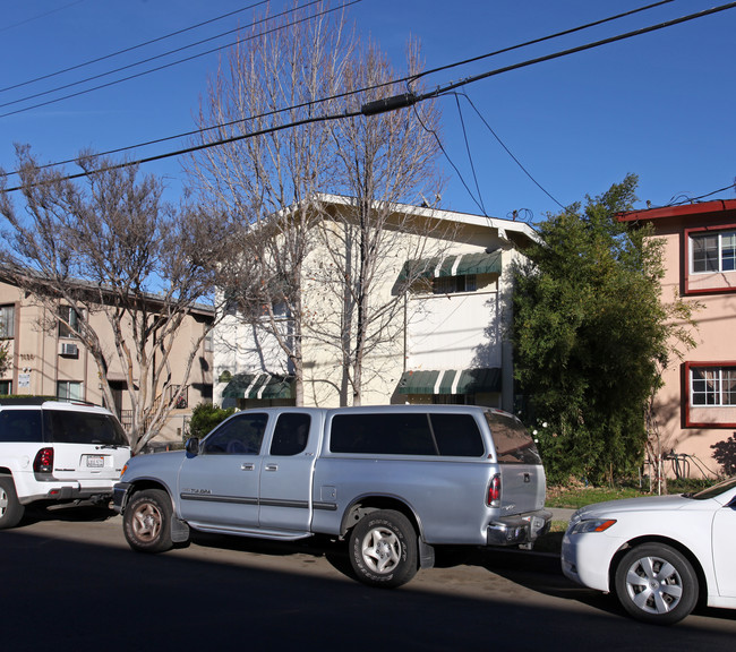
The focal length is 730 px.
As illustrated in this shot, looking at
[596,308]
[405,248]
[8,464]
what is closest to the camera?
[8,464]

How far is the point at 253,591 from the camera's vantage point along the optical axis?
746 cm

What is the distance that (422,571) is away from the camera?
863 centimetres

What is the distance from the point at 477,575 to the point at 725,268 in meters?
9.70

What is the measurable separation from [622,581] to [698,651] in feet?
3.22

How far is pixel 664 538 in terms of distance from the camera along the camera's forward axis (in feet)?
21.3

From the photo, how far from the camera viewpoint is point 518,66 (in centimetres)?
970

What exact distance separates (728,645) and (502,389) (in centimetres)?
1053

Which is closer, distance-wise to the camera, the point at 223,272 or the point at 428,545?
the point at 428,545

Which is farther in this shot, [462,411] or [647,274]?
[647,274]

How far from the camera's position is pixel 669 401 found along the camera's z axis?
1508 cm

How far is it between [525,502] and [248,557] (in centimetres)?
369

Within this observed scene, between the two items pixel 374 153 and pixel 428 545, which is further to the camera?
pixel 374 153

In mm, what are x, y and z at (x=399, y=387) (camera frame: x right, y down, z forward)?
(730, 1446, 17078)

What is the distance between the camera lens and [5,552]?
30.5ft

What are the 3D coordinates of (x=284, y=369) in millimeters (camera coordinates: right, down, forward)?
(-2206, 1155, 19312)

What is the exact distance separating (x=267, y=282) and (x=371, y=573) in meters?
9.93

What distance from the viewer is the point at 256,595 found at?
23.8 ft

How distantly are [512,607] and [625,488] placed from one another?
772 cm

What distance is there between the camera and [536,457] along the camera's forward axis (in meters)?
8.48

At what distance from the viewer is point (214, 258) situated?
15914 mm

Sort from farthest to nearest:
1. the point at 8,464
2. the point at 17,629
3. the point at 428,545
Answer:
the point at 8,464 → the point at 428,545 → the point at 17,629

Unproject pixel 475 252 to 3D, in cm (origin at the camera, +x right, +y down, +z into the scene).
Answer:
(253, -172, 1720)
